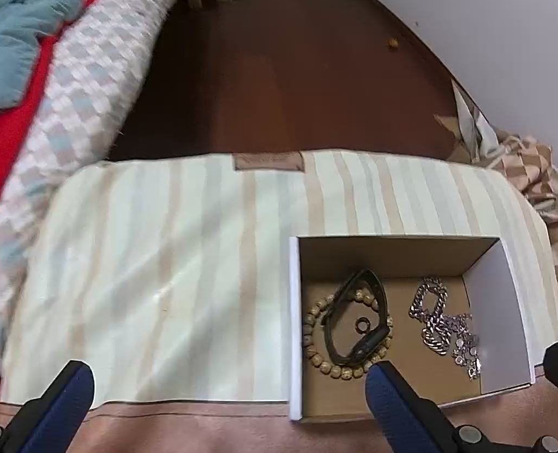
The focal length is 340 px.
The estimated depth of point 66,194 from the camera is 13.2 in.
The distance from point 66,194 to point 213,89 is 38.5 in.
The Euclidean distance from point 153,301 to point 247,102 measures 39.6 in.
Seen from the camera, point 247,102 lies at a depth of 44.7 in.
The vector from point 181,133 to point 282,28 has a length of 36.1 in.
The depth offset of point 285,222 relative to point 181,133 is -28.8 in.
